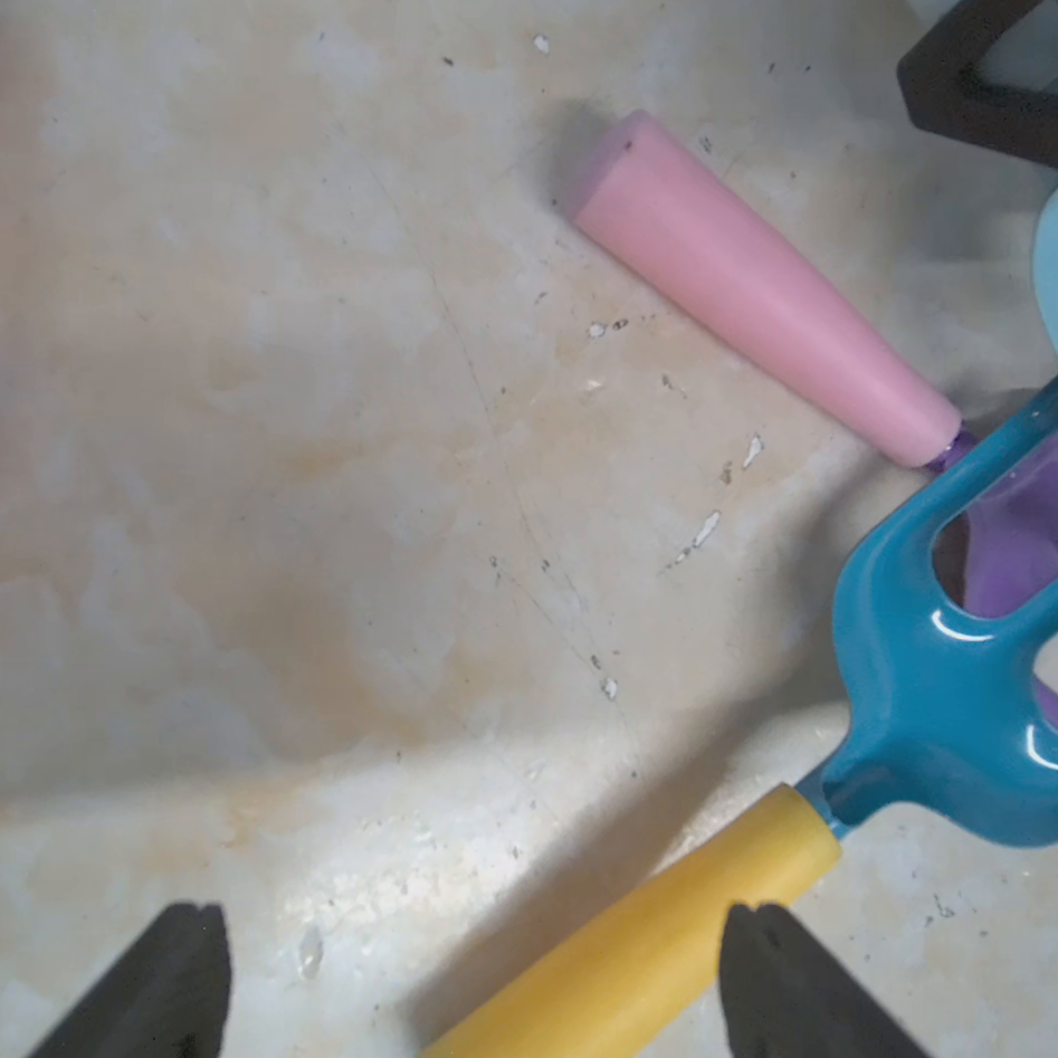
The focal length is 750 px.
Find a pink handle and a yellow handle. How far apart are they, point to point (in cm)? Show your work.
Pink handle: at (654, 206), depth ≈ 16.0 cm
Yellow handle: at (542, 1044), depth ≈ 14.8 cm
Offset in the image plane ≈ 16.1 cm
Depth offset = 16.0 - 14.8 = 1.2 cm
Distance = sqrt(offset in the image plane^2 + depth offset^2) = sqrt(16.1^2 + 1.2^2) = 16.1 cm
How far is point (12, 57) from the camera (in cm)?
15.4
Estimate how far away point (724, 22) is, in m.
0.181
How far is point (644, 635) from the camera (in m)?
0.175
